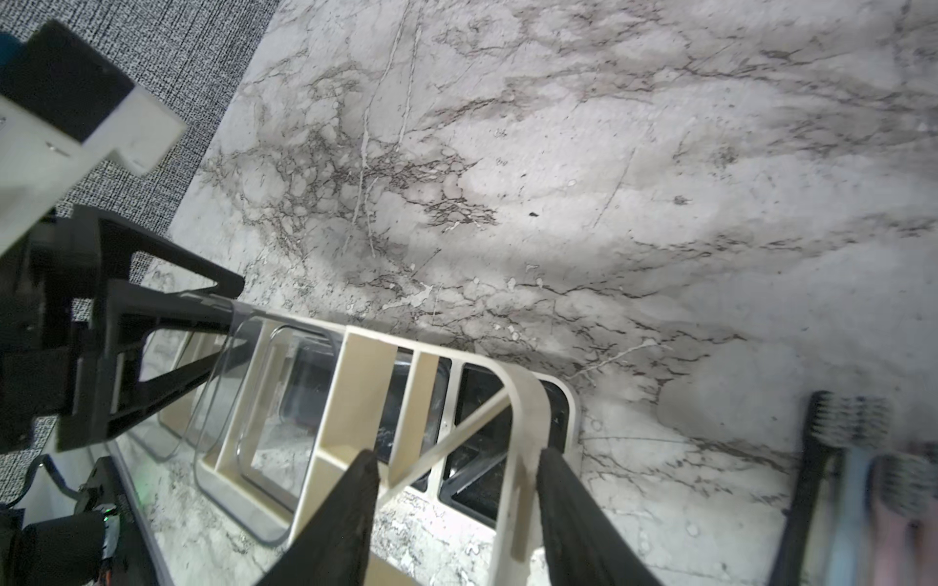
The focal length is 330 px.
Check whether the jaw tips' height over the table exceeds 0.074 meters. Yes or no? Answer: Yes
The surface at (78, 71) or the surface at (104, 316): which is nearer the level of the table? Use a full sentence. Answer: The one that's lower is the surface at (104, 316).
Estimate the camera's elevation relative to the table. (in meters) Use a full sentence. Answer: The lens's height over the table is 0.208 meters.
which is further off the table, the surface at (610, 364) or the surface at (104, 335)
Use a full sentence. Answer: The one that's higher is the surface at (104, 335).
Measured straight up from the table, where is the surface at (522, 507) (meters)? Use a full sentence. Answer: Relative to the table, the height of the surface at (522, 507) is 0.107 meters.
